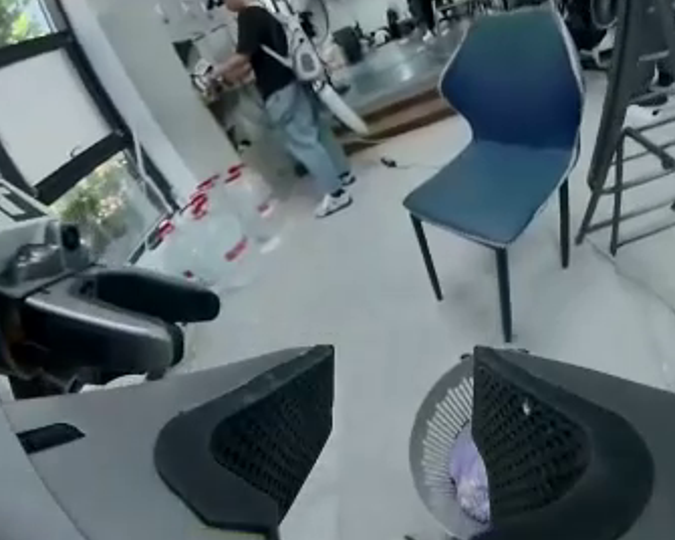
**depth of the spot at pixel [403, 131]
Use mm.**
2228 mm

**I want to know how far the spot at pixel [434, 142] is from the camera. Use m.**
1.902 m

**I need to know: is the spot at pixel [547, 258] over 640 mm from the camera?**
yes

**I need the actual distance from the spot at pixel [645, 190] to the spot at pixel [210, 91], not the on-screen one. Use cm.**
247.8 cm

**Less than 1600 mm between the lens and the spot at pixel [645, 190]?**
yes

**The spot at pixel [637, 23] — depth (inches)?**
8.5 in

